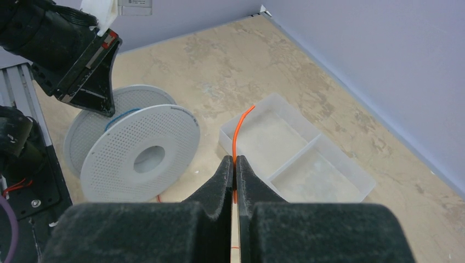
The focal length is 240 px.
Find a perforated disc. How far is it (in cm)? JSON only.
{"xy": [136, 96], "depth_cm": 36.4}
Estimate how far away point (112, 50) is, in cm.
27.9
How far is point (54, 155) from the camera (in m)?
0.474
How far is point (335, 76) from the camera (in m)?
0.702
